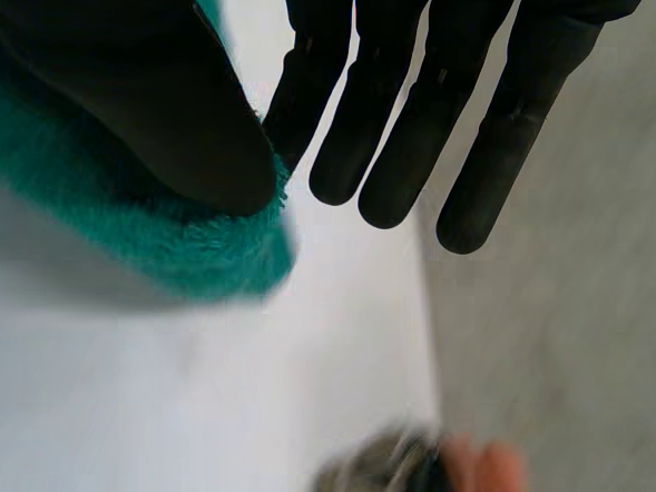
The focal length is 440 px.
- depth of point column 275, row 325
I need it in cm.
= 31.6
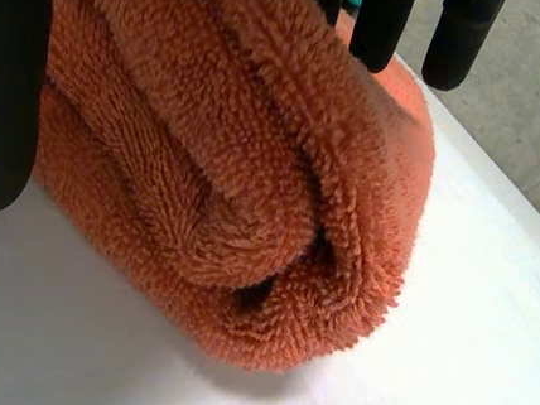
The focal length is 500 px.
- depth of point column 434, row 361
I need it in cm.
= 18.7
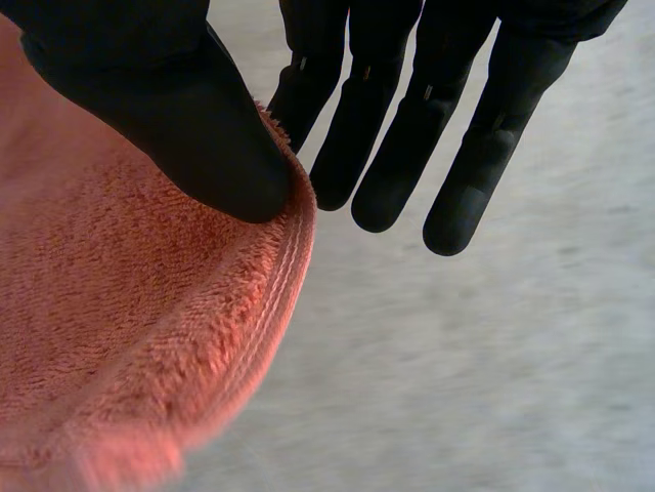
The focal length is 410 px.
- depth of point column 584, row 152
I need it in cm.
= 65.2
